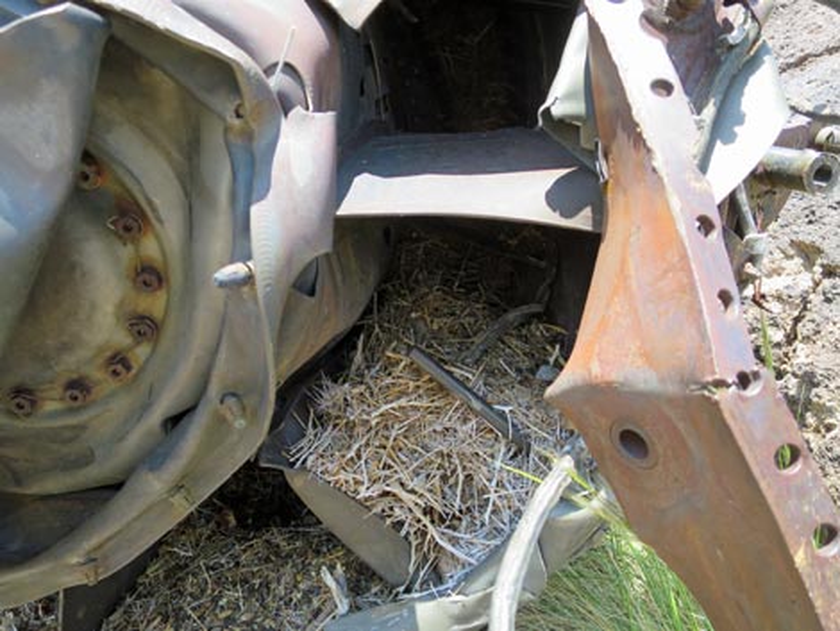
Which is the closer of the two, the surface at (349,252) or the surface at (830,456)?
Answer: surface at (349,252)
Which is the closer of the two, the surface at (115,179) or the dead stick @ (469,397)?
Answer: surface at (115,179)
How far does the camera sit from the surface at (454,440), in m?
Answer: 1.32
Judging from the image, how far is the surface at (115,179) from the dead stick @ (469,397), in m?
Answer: 0.35
